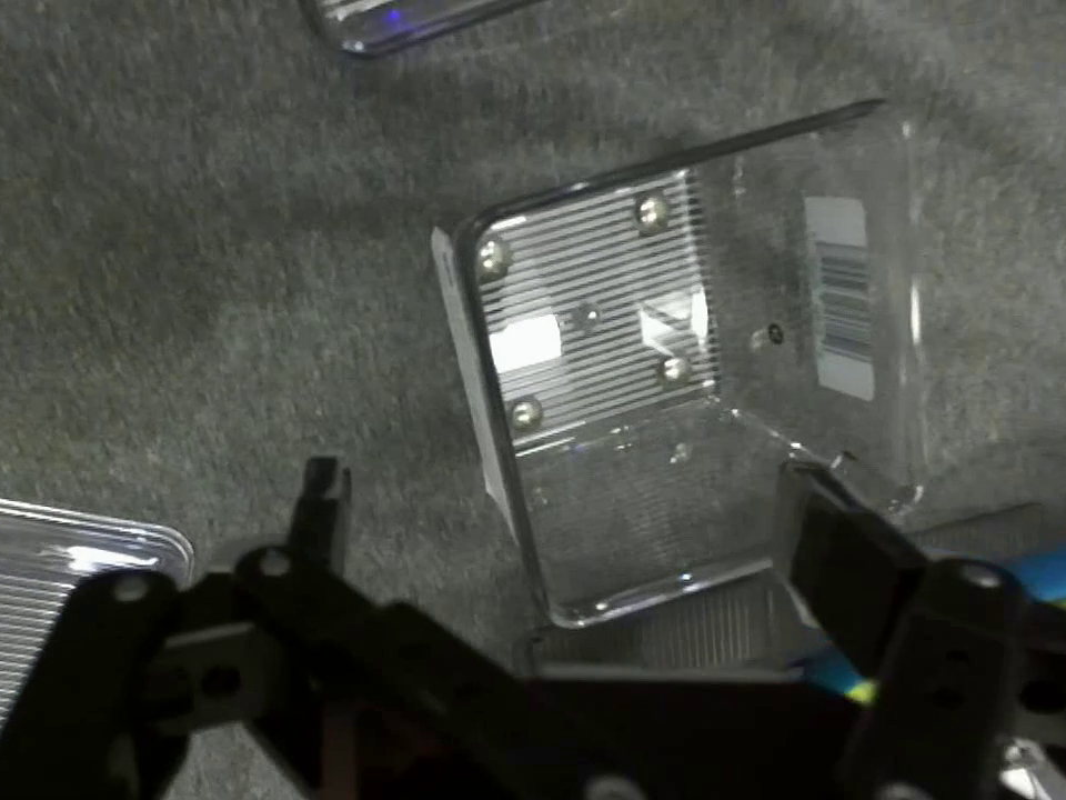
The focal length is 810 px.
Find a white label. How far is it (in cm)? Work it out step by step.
Pixel: (840, 268)
Edge pixels: (834, 198), (847, 394)
Size in pixels = √((847 − 834)² + (394 − 198)²) = 196 px
Physical size ≈ 6.8 cm
Depth = focal length × physical size ÷ size in pixels = 810 × 6.8 ÷ 196 = 28.1 cm
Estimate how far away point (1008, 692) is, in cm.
8.6
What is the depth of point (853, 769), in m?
0.072
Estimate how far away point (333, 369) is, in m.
0.249
